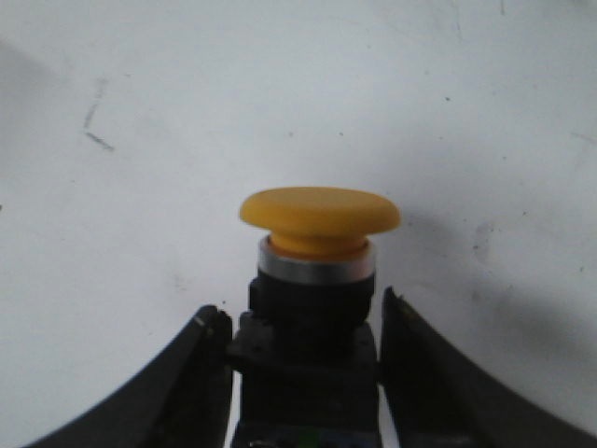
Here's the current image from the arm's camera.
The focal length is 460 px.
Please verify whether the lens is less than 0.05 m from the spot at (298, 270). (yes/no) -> no
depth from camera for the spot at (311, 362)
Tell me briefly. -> Its depth is about 0.099 m.
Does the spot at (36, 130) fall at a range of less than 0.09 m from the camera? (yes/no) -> no
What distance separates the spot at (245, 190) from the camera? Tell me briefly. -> 0.203 m.
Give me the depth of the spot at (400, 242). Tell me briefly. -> Approximately 0.191 m.
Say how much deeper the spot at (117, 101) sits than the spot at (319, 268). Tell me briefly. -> Depth difference is 0.113 m.
